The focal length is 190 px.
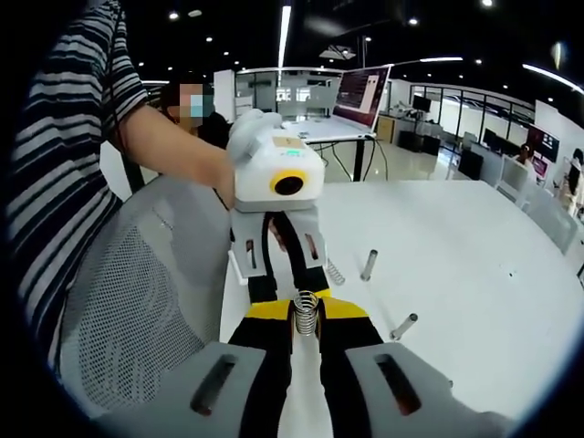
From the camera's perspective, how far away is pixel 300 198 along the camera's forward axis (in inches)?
6.42

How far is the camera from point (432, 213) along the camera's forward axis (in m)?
0.442

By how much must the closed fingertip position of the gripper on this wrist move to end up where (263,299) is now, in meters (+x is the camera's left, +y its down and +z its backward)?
(0.033, 0.007, -0.019)

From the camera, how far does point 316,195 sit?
0.165 m

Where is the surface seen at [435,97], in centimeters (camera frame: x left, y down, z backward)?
(-384.3, -333.4, -363.9)

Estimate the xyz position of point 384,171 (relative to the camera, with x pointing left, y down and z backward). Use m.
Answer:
(-1.367, -0.711, -2.830)

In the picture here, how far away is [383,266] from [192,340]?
0.321 meters

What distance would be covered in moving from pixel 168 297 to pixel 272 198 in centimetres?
19.7

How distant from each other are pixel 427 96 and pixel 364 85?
18.330 ft

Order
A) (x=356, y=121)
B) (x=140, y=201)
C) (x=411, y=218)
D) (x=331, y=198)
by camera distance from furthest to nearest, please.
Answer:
(x=356, y=121)
(x=331, y=198)
(x=411, y=218)
(x=140, y=201)

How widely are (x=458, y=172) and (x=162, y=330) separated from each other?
4.728m

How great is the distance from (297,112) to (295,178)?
519.0 cm

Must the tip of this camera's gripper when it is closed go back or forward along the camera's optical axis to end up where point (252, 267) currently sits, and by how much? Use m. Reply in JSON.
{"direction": "forward", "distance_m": 0.028}

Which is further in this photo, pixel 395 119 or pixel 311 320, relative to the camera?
pixel 395 119

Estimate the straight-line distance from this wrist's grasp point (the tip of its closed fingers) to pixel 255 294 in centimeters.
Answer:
4.4

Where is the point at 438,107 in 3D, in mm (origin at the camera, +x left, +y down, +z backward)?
(-3888, -3026, -3702)

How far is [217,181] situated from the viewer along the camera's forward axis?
0.686ft

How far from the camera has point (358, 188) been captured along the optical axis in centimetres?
56.6

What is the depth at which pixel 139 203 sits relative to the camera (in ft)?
0.661

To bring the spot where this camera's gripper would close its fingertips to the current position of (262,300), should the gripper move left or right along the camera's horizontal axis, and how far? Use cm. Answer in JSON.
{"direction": "left", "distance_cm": 3.4}

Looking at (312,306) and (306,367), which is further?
(306,367)

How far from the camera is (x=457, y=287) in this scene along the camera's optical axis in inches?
9.41

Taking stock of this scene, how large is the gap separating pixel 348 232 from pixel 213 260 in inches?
10.55

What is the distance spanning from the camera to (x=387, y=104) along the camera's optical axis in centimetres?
442.6

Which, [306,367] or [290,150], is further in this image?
[306,367]

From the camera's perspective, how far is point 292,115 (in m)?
4.607

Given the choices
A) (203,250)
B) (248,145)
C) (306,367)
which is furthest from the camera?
(203,250)
